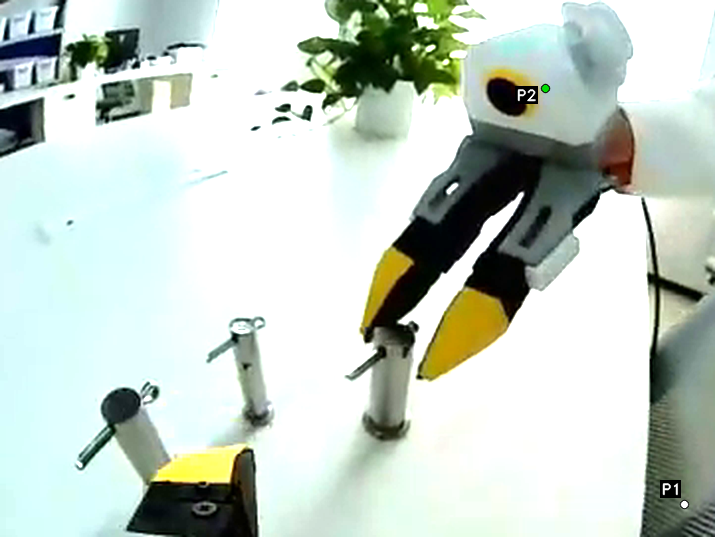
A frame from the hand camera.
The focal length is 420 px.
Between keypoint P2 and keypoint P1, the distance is 254mm.
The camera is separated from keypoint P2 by 161mm.
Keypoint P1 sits 166mm from the camera.
